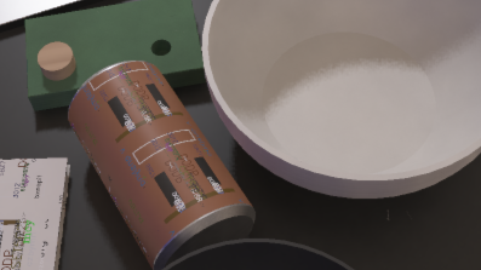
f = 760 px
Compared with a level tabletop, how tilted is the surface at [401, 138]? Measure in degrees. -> 0 degrees
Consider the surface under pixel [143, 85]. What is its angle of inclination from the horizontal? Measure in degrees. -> 25 degrees
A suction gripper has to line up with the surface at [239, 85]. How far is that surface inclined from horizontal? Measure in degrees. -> 47 degrees
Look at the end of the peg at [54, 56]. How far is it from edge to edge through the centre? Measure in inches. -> 1 in
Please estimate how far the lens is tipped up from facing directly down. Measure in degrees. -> 30 degrees
